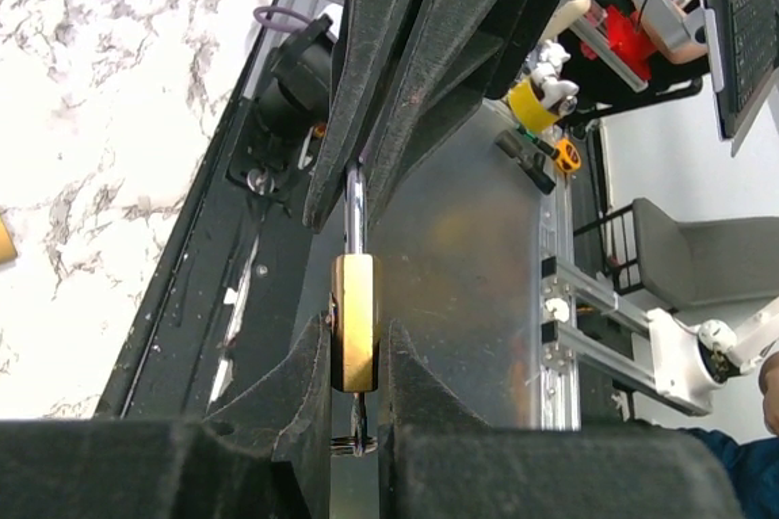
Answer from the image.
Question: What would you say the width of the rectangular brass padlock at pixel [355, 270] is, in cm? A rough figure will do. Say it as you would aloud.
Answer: One centimetre

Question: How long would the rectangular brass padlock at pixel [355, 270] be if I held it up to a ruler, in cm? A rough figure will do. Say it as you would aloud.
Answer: Three centimetres

